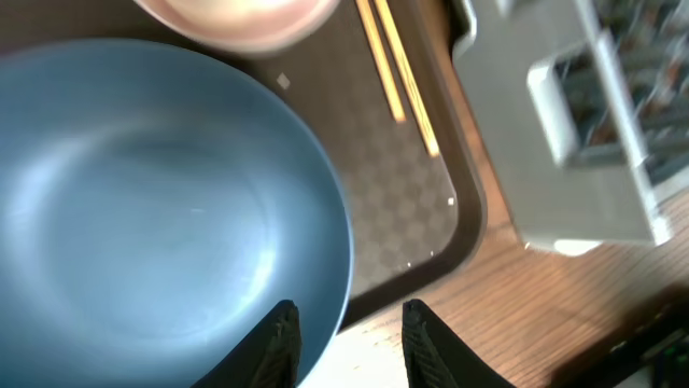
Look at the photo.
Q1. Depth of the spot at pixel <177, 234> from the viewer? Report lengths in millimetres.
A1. approx. 209 mm

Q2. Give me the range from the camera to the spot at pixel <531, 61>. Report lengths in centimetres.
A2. approx. 19.7 cm

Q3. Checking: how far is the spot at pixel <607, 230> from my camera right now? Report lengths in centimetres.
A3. approx. 19.7 cm

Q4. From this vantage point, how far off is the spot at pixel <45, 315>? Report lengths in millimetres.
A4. approx. 188 mm

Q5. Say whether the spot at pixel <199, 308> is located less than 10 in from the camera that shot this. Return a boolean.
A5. true

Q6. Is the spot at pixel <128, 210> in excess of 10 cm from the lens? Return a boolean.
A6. true

